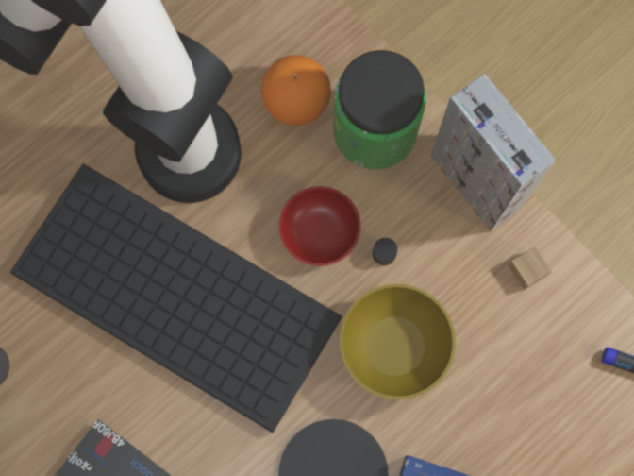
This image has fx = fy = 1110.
Question: How far are the block located at (529, 268) and the keyboard located at (177, 297) from each other? Tell me briefly.
Answer: Around 13.5 inches.

Question: What is the distance between the camera and the keyboard located at (177, 297)? Tell me briefly.
Answer: Somewhere near 42.5 inches.

Question: Does the gap between the lens and pixel (92, 252) exceed 20 inches? (yes/no)
Answer: yes

Question: For this image, determine the depth of the block located at (529, 268). Tell me briefly.
Answer: Approximately 42.4 inches.

Question: Find the distance between the bowl located at (320, 226) and the camera. Tell me briefly.
Answer: Looks like 43.5 inches.

Question: Could you estimate how far pixel (303, 260) is from the camera? Tell me briefly.
Answer: Maybe 42.3 inches.

Question: Tell me how far it is between pixel (60, 263) and the bowl located at (320, 226). Tell me briefly.
Answer: That's roughly 10.1 inches.

Question: From this vantage point, how far off is pixel (563, 403)? Tell me briefly.
Answer: Roughly 42.2 inches from the viewpoint.

